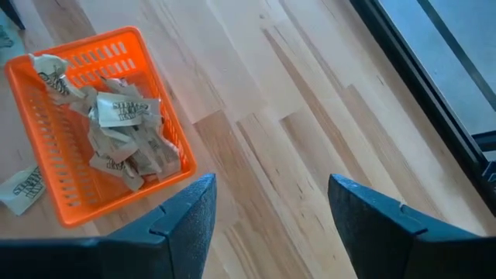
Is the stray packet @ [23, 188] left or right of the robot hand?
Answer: left
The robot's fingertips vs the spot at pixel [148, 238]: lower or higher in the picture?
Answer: higher
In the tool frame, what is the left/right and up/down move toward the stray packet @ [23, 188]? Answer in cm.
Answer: left 23.2cm, down 7.2cm
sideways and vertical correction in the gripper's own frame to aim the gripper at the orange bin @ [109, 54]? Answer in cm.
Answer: left 15.2cm, up 4.9cm
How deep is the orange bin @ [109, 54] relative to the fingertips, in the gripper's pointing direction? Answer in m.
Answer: 0.167m
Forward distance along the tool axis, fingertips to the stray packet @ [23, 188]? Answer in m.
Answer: 0.114m
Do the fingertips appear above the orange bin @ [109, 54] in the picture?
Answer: no
